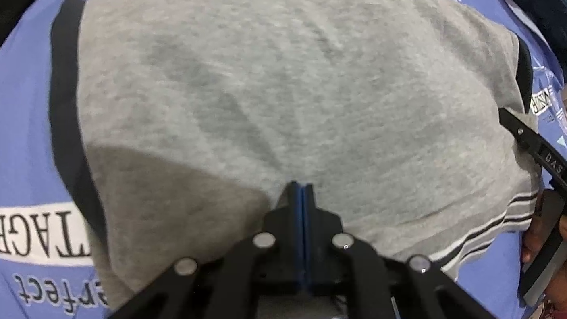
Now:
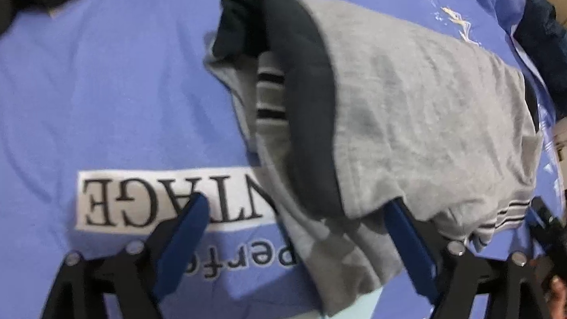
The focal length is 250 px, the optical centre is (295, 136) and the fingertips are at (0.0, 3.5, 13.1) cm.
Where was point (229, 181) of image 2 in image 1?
[70, 216]
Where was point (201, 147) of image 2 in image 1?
[51, 184]
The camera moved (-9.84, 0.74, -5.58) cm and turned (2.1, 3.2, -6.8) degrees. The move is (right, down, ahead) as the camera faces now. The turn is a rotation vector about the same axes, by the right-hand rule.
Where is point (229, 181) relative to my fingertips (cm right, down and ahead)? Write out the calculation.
Same point in image 1: (70, 216)
Lens distortion: too large to triangulate
Depth by eye: about 13.8 cm
Right of the camera = (x - centre x) * depth / focal length = (229 - 295) * 13.8 / 250 = -3.6 cm
Down from the camera = (y - centre y) * depth / focal length = (181 - 136) * 13.8 / 250 = 2.5 cm
From the fingertips = (right, down, depth) - fingertips = (-3.6, 2.5, 13.8) - (0.0, 3.5, 13.1) = (-3.6, -1.0, 0.7) cm
Is that point where the fingertips would close? maybe
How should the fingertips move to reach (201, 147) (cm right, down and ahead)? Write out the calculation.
Same point in image 1: (51, 184)
Lens distortion: too large to triangulate
Depth by eye: about 13.9 cm
Right of the camera: about -5.5 cm
Down from the camera: about 0.7 cm
From the fingertips = (right, down, depth) - fingertips = (-5.5, 0.7, 13.9) - (0.0, 3.5, 13.1) = (-5.5, -2.8, 0.8) cm
Is that point where the fingertips would close? no
